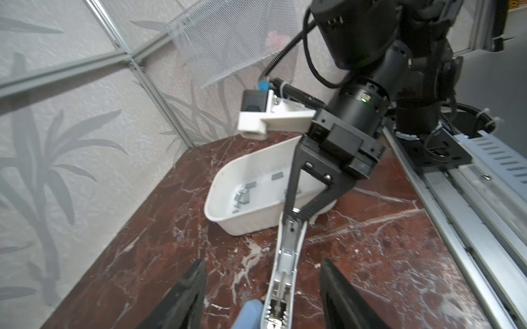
> Would `dist(the lid @ (285, 271)) > dist(the staples @ (242, 196))` evaluate to true, with dist measured from the camera?
no
> Pulled directly away from the camera, would the staples @ (242, 196) lead the way ahead of the lid @ (285, 271)?
yes
